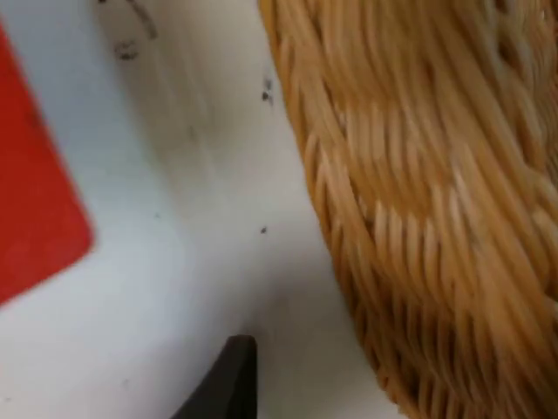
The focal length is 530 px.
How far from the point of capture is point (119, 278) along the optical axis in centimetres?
11.4

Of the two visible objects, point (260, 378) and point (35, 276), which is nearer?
point (35, 276)

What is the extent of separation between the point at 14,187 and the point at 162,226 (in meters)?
0.031

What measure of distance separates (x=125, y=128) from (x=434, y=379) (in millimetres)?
93

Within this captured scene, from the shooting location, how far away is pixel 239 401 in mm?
87

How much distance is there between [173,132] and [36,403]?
0.062 metres

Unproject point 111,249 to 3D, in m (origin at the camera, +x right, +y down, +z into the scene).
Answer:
(-0.036, 0.006, 0.112)

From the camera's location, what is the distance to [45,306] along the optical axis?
105 mm

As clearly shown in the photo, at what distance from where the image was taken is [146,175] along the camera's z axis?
0.117 metres

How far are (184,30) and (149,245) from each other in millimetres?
49

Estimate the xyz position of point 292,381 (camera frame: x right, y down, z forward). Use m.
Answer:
(0.003, 0.044, 0.145)

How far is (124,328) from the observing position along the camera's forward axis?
0.116 meters

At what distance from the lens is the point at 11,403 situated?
101 millimetres

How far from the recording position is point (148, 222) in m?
0.117

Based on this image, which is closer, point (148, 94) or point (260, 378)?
point (148, 94)

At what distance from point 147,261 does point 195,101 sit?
0.125ft

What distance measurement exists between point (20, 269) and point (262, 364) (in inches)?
2.52

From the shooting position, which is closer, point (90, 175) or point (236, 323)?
point (90, 175)

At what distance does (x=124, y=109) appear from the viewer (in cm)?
11.4

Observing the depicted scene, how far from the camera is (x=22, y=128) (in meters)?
0.100

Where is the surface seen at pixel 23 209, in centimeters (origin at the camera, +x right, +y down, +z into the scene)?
(-4.8, -0.2, 10.1)
